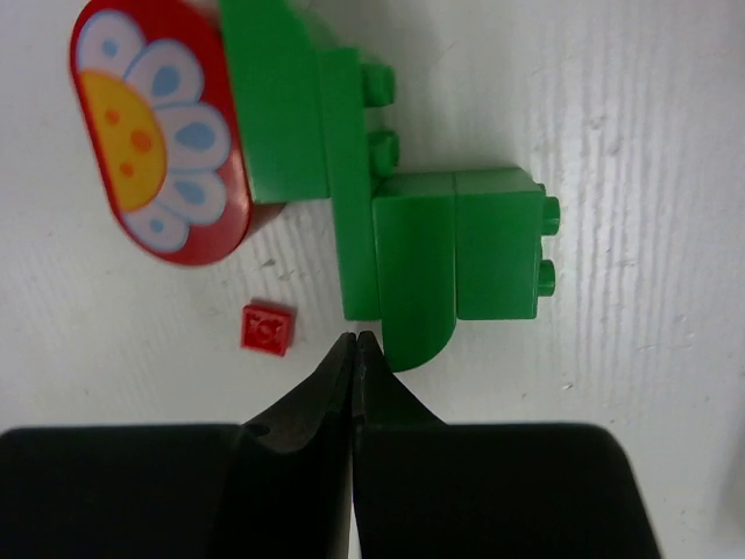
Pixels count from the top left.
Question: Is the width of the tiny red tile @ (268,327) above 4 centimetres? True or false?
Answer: false

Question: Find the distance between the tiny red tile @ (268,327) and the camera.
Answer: 15.6 centimetres

